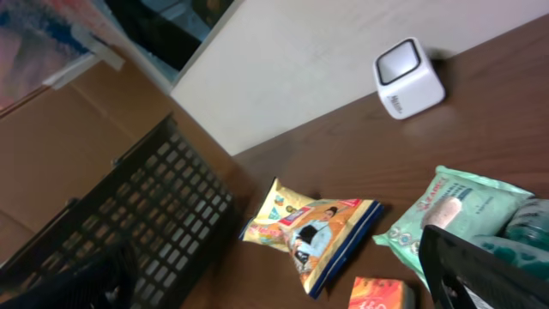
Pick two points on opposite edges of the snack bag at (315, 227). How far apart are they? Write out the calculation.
Real size ≈ 8.6 cm
Edge pixels: (294, 212), (349, 253)
Size in the image = √((349 - 294)² + (253 - 212)²) = 69 px
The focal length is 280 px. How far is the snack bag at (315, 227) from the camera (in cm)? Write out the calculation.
Depth = focal length · real size / size in the image = 280 · 8.6 / 69 = 34.9 cm
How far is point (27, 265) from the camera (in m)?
0.40
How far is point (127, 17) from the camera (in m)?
0.95
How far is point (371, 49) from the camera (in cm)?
57.8
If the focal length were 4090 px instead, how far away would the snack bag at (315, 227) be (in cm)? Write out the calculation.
Depth = focal length · real size / size in the image = 4090 · 8.6 / 69 = 509.8 cm
